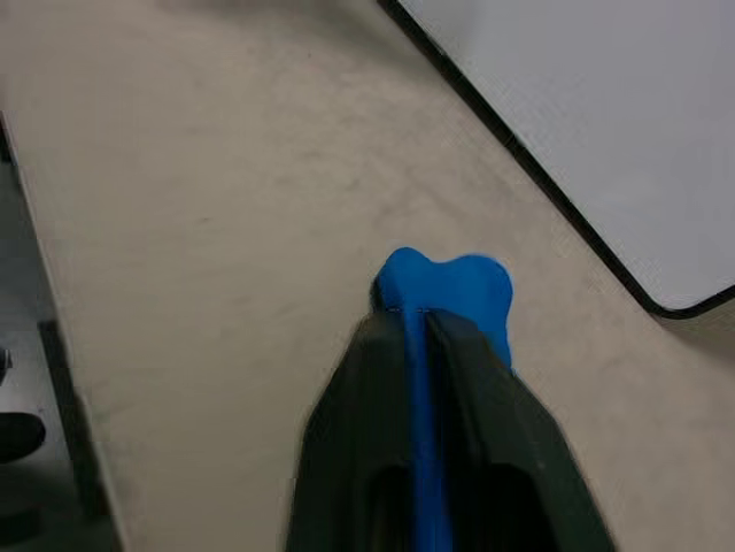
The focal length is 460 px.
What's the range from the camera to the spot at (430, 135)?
Approximately 179 millimeters
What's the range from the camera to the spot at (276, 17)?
Approximately 171 millimeters
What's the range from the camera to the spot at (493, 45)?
Approximately 194 millimeters
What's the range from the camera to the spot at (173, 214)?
Approximately 104 millimeters
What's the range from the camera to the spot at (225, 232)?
Approximately 107 millimeters
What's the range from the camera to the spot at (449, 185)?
Approximately 166 millimeters
